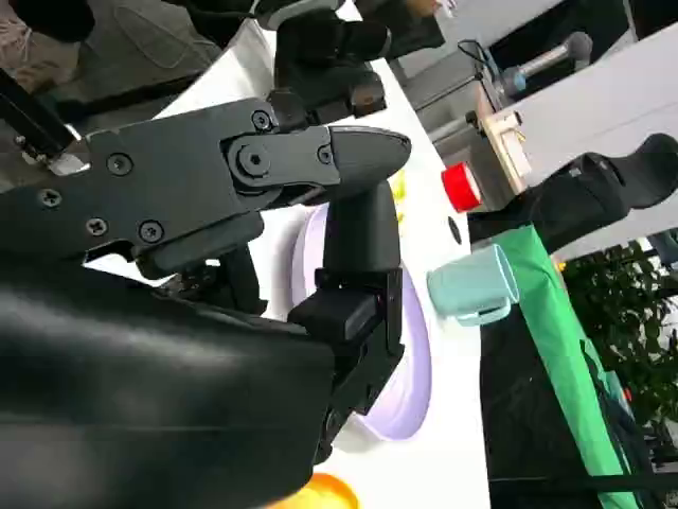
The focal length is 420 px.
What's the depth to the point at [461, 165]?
About 79.9 centimeters.
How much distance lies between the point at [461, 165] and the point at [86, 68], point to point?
About 101.8 centimeters.
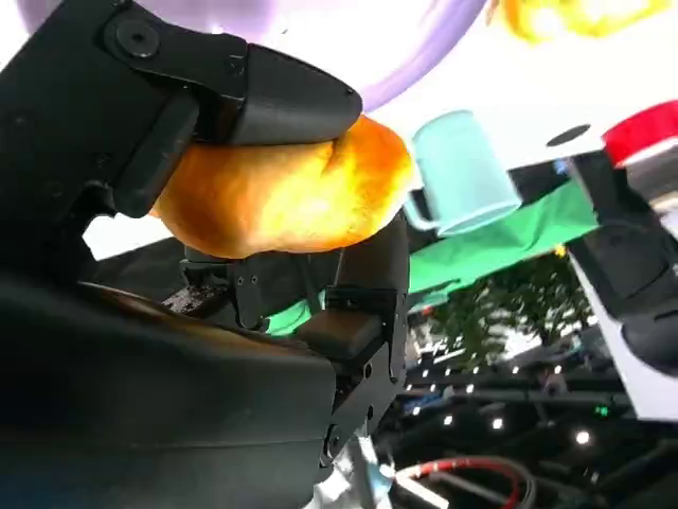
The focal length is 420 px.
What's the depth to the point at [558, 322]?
About 369.6 centimeters.
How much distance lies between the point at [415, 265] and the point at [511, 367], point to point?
About 455.3 centimeters.
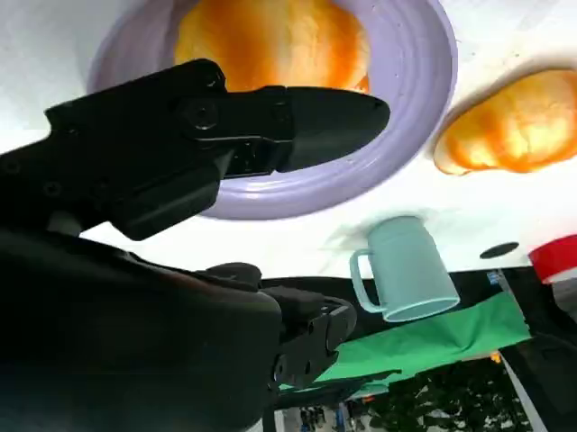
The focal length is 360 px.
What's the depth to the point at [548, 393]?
About 99.4 centimeters.
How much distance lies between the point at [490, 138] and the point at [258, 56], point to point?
About 17.2 centimeters.
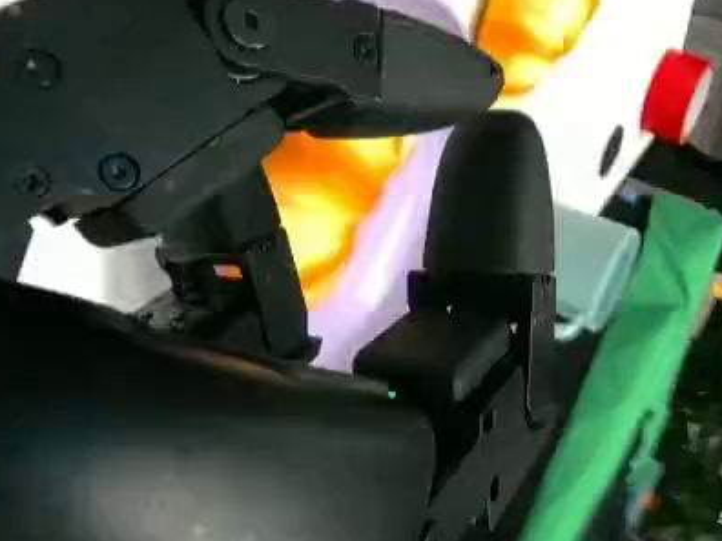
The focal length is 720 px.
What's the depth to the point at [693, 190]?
About 134.1 centimeters.
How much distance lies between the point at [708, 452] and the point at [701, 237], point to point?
About 318.5 centimeters.
